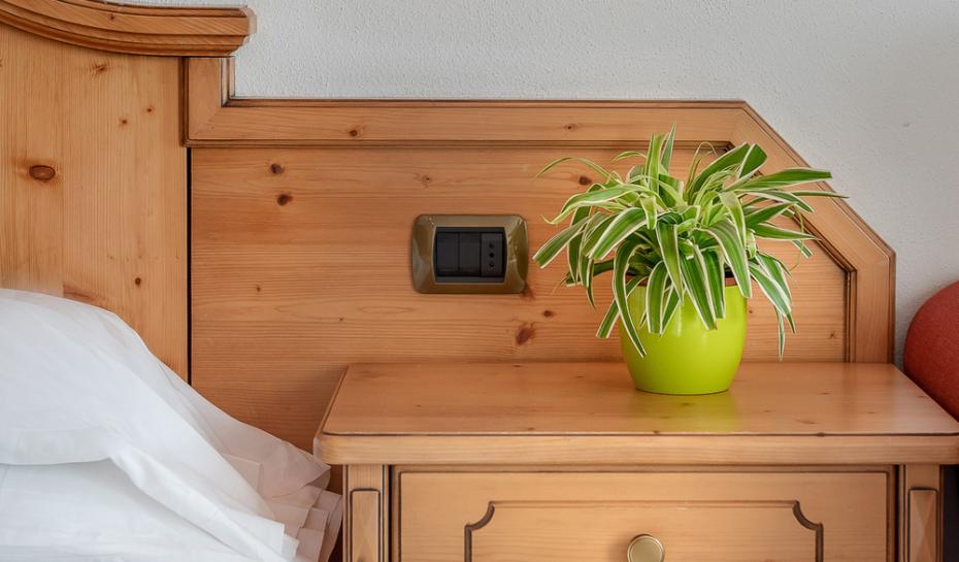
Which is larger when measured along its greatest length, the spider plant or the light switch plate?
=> the spider plant
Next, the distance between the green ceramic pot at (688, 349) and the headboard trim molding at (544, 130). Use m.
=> 0.31 meters
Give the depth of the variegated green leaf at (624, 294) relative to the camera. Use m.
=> 1.33 meters
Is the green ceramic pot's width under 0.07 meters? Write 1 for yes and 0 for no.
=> 0
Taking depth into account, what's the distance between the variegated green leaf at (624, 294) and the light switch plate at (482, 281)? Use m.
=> 0.25 meters
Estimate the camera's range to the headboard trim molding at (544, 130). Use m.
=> 1.52 meters
